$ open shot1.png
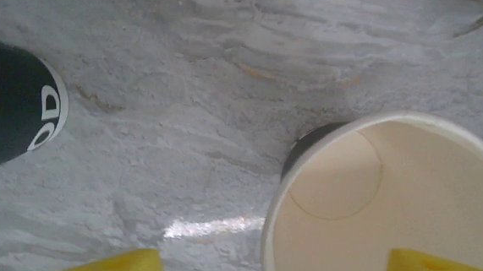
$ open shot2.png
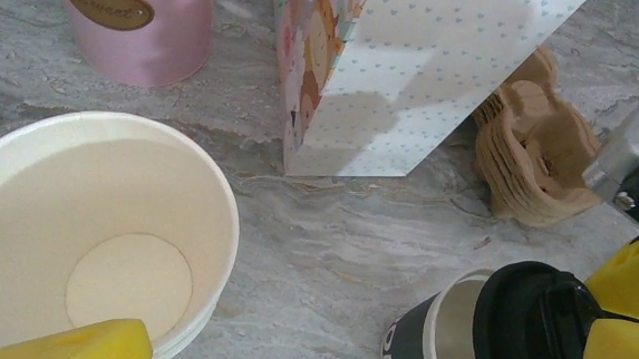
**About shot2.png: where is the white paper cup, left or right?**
Left

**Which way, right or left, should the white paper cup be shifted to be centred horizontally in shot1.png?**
Left

